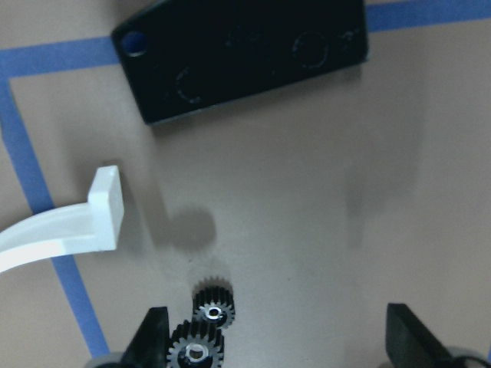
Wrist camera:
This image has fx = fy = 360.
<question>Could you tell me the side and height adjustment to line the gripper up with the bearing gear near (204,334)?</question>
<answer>left 33 mm; down 13 mm</answer>
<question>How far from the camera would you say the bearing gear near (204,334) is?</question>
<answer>approx. 166 mm</answer>
